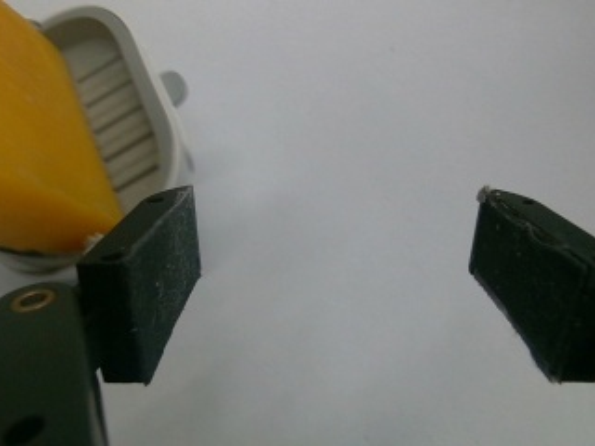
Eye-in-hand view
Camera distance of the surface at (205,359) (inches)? roughly 7.1 inches
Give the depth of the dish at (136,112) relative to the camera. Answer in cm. roughly 18.7 centimetres
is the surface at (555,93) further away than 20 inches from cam no
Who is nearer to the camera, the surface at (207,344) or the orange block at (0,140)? the orange block at (0,140)
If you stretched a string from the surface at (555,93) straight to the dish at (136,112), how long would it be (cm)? roughly 33.9 centimetres
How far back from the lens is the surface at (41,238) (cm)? roughly 13.6 centimetres
